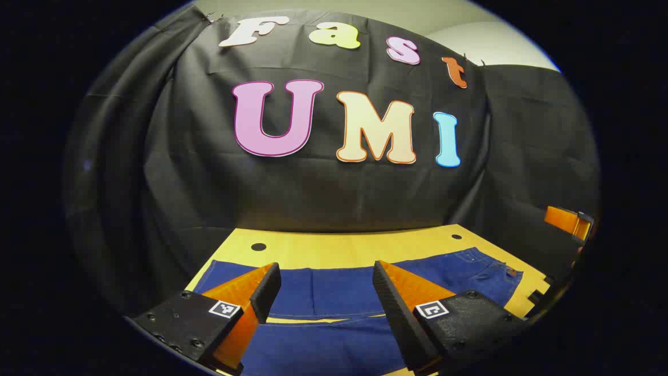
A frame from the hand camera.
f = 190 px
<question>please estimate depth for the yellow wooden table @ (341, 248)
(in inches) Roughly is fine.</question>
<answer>24 inches</answer>
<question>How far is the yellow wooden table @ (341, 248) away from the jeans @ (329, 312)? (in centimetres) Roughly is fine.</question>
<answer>30 centimetres</answer>
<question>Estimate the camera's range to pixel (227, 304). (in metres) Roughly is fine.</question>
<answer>0.06 metres</answer>
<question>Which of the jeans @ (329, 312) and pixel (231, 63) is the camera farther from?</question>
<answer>pixel (231, 63)</answer>
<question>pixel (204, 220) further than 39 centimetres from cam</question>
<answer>yes</answer>
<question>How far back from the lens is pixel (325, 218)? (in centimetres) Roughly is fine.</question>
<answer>70 centimetres</answer>
